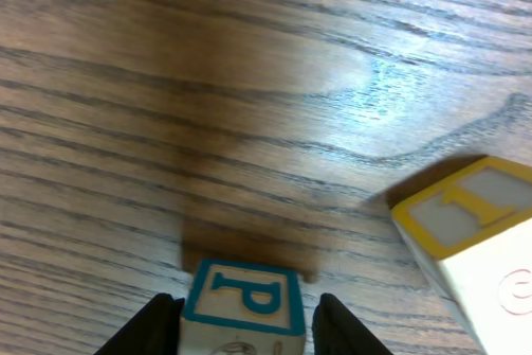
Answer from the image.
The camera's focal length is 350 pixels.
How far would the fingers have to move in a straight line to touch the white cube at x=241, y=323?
Approximately 1.6 cm

